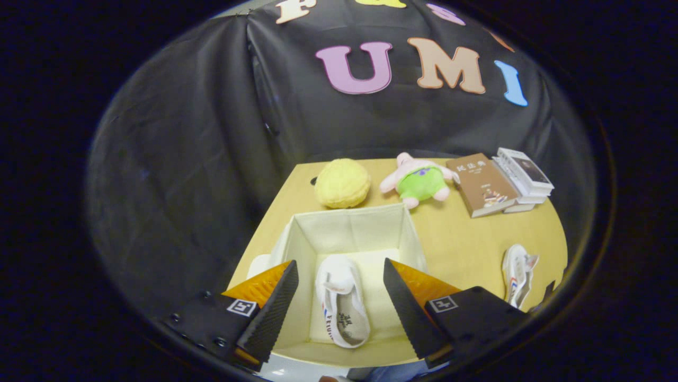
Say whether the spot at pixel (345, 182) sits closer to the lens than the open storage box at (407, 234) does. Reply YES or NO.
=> NO.
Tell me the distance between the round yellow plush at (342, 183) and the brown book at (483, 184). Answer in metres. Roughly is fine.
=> 0.44 metres.
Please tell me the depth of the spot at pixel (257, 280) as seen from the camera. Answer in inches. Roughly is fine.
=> 4 inches.
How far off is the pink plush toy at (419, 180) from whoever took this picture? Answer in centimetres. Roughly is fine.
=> 41 centimetres.
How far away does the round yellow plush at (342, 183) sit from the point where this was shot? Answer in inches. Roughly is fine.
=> 18 inches.
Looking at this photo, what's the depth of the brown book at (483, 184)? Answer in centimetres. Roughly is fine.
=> 41 centimetres.
